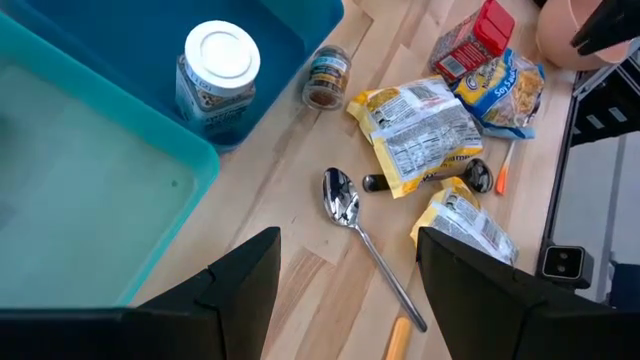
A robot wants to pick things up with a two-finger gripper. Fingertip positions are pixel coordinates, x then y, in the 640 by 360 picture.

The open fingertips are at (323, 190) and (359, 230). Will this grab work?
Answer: No

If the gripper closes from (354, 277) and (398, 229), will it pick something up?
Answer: No

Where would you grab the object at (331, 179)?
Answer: [[311, 218], [363, 190]]

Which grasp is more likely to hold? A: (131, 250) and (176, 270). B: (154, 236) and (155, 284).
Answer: A

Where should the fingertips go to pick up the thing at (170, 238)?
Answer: [[123, 246], [184, 274]]

